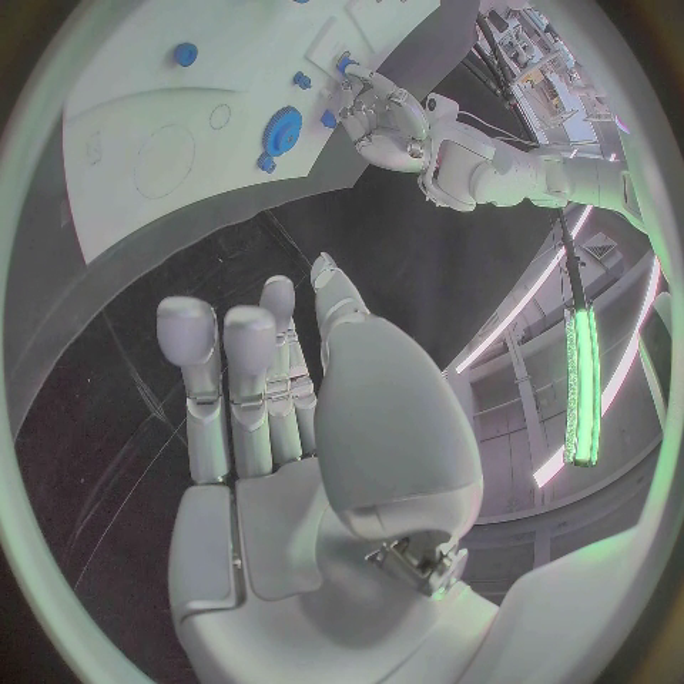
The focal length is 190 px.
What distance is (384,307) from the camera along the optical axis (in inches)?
43.43

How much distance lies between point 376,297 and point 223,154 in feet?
3.273

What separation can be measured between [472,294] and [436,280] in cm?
25.6

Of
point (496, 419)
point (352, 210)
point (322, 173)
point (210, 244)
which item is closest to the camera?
point (322, 173)

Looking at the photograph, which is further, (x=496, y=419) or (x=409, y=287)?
(x=496, y=419)

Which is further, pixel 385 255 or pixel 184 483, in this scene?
pixel 385 255

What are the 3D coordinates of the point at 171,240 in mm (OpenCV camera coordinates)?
(-206, -103, 177)

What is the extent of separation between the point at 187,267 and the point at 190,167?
70.0 cm

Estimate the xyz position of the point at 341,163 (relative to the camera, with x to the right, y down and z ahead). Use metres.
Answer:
(0.017, -0.389, 0.437)

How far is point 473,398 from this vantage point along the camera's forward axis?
2341 millimetres

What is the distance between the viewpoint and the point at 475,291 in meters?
0.959

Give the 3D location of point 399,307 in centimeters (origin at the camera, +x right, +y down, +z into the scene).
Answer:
(38.0, -16.2, 108.6)

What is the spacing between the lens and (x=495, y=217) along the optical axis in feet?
2.435

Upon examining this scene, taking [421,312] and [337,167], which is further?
[421,312]

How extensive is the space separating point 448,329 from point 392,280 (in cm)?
45.7

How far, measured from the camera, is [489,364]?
7.228 ft

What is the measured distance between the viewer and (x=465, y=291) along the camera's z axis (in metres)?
0.972

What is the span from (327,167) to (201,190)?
33.2 centimetres

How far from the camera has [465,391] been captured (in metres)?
2.211

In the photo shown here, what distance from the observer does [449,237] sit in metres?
0.864

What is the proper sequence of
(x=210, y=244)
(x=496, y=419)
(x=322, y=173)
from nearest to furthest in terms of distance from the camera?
(x=322, y=173)
(x=210, y=244)
(x=496, y=419)

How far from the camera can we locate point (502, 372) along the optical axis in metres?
2.132

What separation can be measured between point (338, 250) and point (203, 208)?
85.7 cm
